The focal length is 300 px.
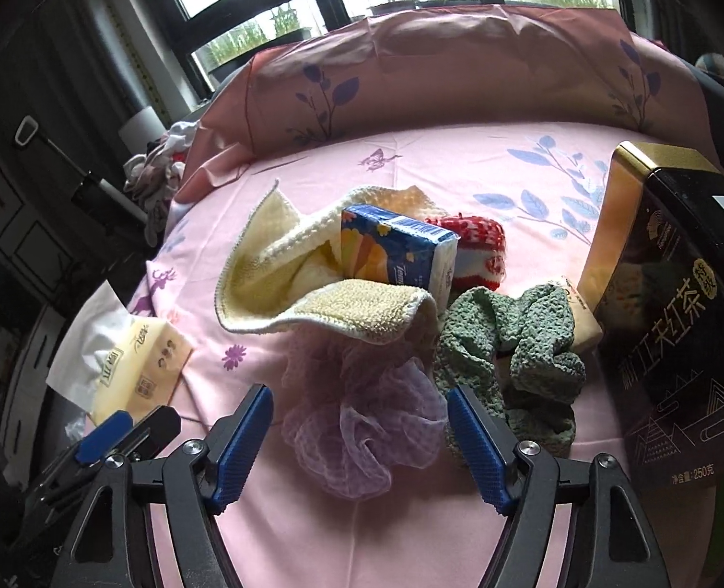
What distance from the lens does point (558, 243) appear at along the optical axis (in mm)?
202

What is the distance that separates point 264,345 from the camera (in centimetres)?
22.5

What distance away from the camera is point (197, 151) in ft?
1.53

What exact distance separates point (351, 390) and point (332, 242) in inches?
3.90

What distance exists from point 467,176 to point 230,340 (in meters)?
0.29

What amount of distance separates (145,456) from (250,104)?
1.896 ft

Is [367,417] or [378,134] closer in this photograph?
[367,417]

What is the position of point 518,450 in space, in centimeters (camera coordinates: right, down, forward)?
(4.5, 4.4, 6.8)

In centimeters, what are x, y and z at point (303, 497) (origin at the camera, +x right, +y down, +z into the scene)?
(-3.5, 12.0, 14.2)

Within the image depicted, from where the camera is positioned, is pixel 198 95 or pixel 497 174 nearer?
pixel 497 174

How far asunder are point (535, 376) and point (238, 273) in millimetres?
184

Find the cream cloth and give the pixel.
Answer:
(315, 289)

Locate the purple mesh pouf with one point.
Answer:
[358,414]

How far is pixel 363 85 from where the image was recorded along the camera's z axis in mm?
401

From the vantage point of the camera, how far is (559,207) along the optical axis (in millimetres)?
224

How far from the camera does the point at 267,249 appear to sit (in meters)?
0.19

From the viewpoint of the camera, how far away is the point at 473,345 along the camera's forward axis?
0.13 meters

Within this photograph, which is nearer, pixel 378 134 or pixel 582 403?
pixel 582 403

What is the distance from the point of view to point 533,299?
5.19 inches
